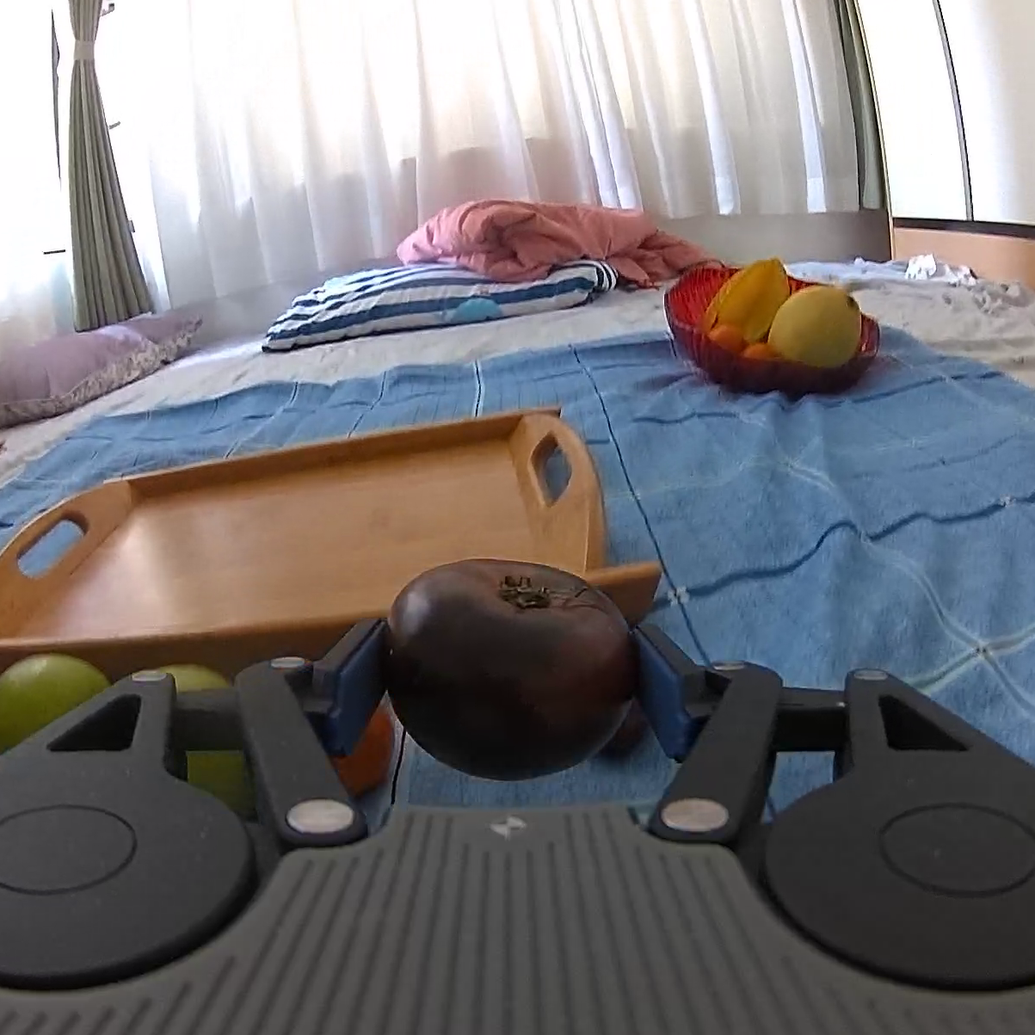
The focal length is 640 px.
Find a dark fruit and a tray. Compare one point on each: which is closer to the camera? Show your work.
Dark fruit: pixel (510, 661), depth ~ 11.4 cm
Tray: pixel (233, 564), depth ~ 33.3 cm
Depths: 11.4 < 33.3
Answer: dark fruit
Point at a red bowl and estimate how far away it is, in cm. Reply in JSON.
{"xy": [687, 300], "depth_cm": 61.5}
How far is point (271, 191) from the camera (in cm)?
159.4
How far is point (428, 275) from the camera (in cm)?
123.1
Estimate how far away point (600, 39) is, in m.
1.447
